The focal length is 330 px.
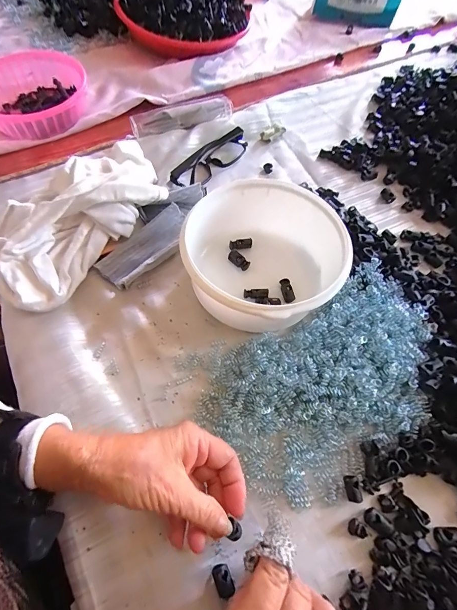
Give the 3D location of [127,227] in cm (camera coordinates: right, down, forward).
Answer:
(-12.2, -8.9, 37.5)

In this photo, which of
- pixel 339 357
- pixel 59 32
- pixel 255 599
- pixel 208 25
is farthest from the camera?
pixel 59 32

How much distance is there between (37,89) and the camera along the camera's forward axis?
1.843 ft

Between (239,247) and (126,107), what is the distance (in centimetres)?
33.6

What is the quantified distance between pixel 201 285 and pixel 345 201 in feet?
0.86

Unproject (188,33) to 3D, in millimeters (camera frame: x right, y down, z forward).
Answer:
(-79, -490, 607)

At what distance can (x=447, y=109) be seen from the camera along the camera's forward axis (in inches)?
20.65

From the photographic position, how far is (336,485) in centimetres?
29.3

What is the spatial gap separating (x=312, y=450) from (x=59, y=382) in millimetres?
246

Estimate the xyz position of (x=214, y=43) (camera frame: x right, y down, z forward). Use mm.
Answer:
(-33, -491, 637)

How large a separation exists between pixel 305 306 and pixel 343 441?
129 mm

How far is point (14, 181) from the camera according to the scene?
0.45 m

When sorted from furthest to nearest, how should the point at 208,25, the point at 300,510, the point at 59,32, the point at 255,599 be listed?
1. the point at 59,32
2. the point at 208,25
3. the point at 300,510
4. the point at 255,599

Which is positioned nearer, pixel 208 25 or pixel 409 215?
pixel 409 215

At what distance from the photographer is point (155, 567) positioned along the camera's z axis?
244 millimetres

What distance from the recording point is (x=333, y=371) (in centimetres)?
32.4

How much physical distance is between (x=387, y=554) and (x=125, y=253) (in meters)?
0.38

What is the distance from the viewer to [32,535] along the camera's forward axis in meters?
0.21

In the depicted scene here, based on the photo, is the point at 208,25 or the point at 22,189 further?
the point at 208,25

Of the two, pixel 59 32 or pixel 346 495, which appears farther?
pixel 59 32

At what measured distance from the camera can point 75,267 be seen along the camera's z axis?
0.35 m

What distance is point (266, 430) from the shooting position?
0.996ft

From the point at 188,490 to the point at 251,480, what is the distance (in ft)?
0.27
